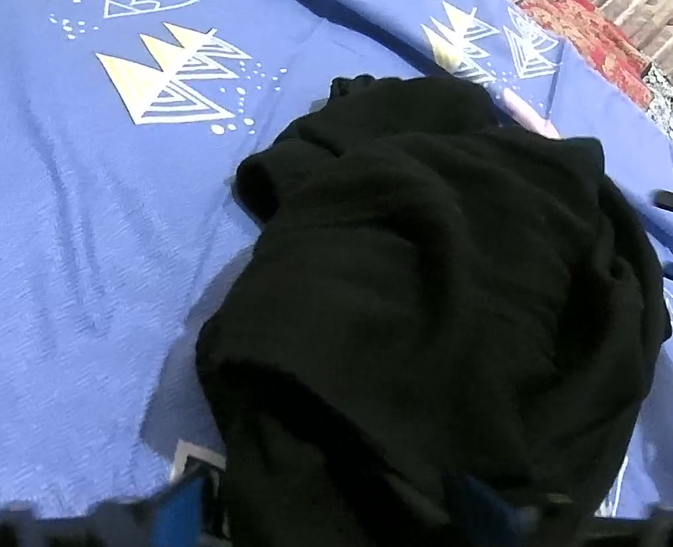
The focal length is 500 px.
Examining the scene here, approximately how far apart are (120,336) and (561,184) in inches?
7.47

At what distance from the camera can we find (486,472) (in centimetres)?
13.6

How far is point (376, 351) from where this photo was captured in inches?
5.56

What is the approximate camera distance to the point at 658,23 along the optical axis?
1.017 meters

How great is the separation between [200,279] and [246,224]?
40mm

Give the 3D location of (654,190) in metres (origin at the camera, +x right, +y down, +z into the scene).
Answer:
(0.398, -0.121, 0.528)

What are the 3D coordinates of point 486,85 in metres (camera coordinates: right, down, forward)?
(0.147, -0.192, 0.457)

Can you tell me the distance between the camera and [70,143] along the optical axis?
19.9 cm

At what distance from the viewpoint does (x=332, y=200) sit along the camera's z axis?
172mm

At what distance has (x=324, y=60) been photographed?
0.373 m

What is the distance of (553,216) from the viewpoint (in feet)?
0.619

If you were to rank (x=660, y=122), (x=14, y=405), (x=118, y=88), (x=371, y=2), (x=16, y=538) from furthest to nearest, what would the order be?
(x=660, y=122)
(x=371, y=2)
(x=118, y=88)
(x=14, y=405)
(x=16, y=538)

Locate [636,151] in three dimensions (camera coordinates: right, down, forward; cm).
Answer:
(37.4, -16.9, 53.2)

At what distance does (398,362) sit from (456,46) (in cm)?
42.4

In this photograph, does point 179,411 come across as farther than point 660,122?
No

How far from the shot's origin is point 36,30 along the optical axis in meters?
0.239

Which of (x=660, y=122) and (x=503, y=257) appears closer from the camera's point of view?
(x=503, y=257)

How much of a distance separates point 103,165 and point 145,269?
0.194 feet

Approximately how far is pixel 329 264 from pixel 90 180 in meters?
0.118

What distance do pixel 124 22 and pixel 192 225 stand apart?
186 millimetres

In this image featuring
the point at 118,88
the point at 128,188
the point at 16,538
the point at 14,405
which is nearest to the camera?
the point at 16,538

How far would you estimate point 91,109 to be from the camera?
0.217 meters
